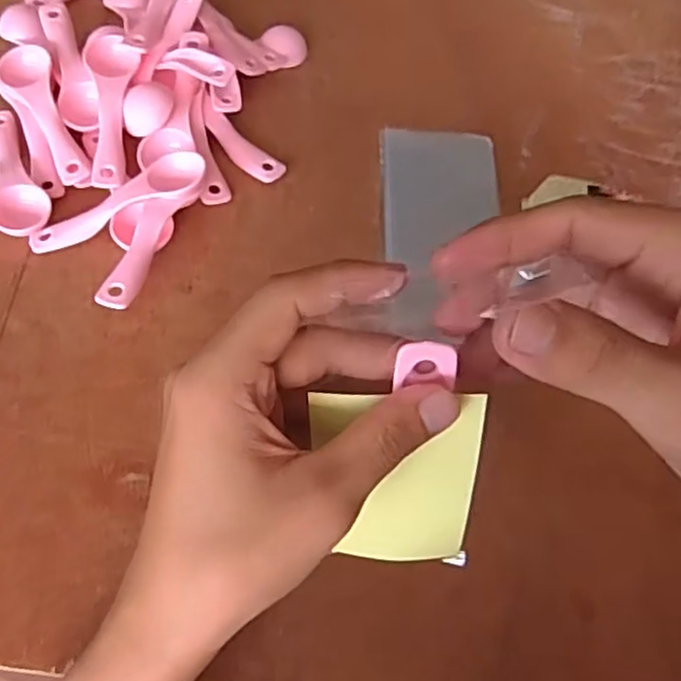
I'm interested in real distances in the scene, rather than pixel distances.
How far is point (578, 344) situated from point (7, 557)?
26.6cm

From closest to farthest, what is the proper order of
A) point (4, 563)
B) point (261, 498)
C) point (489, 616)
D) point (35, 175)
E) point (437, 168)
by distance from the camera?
point (261, 498), point (4, 563), point (489, 616), point (35, 175), point (437, 168)

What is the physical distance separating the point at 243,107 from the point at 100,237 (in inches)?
5.81

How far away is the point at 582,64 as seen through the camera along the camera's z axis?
575mm

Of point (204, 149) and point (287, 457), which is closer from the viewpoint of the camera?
point (287, 457)

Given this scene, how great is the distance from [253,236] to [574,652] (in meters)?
0.293

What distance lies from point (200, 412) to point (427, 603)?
17.9 cm

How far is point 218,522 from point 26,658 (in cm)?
15.2

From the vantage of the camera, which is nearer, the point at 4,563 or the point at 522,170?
the point at 4,563

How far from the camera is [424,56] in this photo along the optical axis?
55.3 cm

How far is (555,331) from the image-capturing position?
0.638 feet

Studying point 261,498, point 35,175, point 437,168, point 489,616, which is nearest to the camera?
point 261,498

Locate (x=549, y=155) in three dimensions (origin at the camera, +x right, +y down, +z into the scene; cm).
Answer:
(13.9, -12.4, 51.7)

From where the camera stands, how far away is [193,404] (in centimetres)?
20.9

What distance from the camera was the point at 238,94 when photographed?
0.479 m

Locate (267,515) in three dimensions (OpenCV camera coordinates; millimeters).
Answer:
(-24, 55, 202)

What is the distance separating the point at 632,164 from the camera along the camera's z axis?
52.0cm

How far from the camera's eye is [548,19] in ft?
1.965

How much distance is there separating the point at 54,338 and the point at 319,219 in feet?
0.608

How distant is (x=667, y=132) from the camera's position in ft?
1.791

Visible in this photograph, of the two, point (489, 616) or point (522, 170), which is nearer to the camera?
point (489, 616)

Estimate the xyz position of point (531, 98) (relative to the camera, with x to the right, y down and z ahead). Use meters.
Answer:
(0.132, -0.172, 0.544)

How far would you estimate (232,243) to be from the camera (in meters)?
0.429
